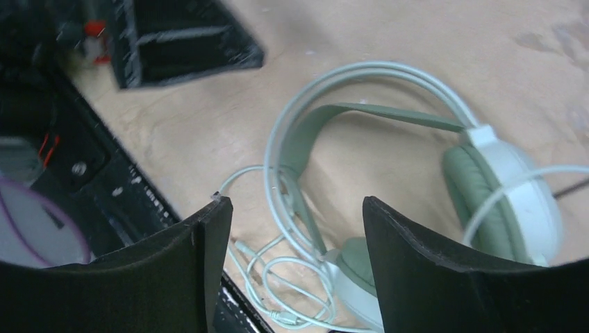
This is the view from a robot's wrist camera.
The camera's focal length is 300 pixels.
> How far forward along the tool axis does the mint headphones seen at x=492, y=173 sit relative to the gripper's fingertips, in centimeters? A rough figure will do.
4cm
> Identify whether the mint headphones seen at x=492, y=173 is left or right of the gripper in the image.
right
